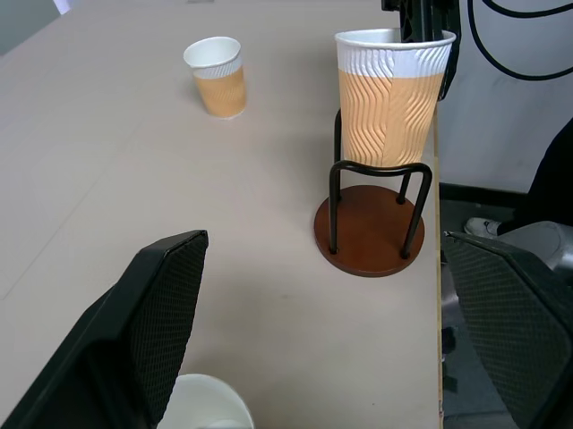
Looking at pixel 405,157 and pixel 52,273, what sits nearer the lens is pixel 405,157.
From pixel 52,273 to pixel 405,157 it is 35 cm.
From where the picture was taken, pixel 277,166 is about 41 cm away.
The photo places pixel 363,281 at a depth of 32 cm.
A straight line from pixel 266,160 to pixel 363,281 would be 19 cm long.
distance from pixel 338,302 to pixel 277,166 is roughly 18 cm
